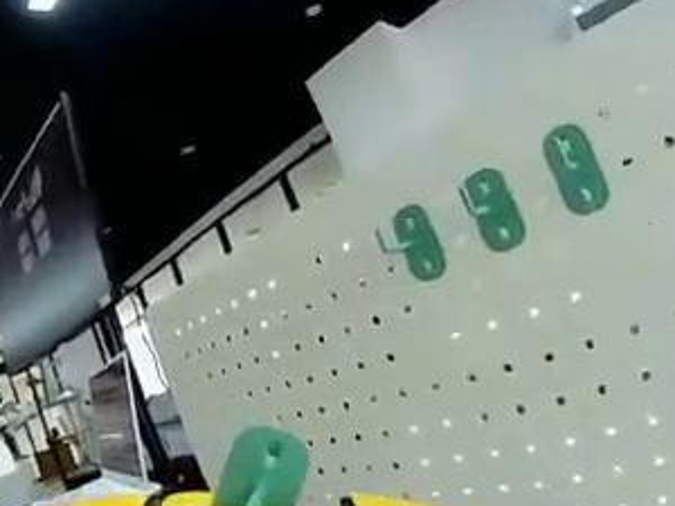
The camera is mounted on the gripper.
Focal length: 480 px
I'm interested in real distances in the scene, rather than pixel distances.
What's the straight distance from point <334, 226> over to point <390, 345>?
About 86mm.
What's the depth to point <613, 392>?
About 217mm.
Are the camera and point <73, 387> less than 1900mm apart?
Nope.
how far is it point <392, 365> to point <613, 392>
About 144mm.
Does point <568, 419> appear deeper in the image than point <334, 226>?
Nope.
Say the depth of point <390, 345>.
About 304mm.
